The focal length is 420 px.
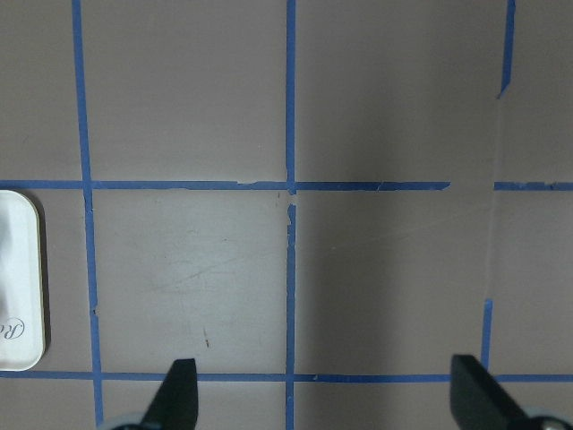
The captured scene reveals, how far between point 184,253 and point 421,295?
290mm

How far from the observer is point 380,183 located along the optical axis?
48.6cm

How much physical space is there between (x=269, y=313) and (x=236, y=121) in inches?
9.15

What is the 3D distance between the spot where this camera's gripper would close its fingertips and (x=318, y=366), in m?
0.381

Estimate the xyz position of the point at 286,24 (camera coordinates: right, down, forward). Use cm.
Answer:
(-0.3, -21.4, 46.3)

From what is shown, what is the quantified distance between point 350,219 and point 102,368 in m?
0.360

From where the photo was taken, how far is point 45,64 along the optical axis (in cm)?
47.0

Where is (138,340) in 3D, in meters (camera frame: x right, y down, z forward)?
(-0.187, 0.154, 0.514)

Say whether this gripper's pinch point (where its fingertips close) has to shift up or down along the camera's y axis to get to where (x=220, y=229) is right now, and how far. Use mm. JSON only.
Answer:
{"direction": "up", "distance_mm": 42}

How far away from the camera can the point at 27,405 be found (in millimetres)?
526

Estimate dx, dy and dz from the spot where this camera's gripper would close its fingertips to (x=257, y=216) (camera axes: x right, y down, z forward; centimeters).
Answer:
(-5.0, -5.8, 33.2)

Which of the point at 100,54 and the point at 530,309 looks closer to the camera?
the point at 100,54

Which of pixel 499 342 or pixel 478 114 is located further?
pixel 499 342

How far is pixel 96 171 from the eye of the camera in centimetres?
48.6

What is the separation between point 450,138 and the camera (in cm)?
47.9

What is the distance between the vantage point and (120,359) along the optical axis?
51.8 cm

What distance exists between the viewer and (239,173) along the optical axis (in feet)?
1.593

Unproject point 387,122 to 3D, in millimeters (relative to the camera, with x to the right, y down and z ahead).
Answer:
(113, -108, 477)

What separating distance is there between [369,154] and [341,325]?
21.0 centimetres

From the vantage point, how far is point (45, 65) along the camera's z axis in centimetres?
47.0

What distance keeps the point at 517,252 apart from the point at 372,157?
20.8 cm

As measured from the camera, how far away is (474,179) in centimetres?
48.5

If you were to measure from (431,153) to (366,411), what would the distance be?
330mm

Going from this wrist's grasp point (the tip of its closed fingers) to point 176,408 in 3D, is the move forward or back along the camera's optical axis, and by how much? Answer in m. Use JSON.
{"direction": "back", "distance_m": 0.040}

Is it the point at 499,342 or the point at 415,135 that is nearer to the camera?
the point at 415,135
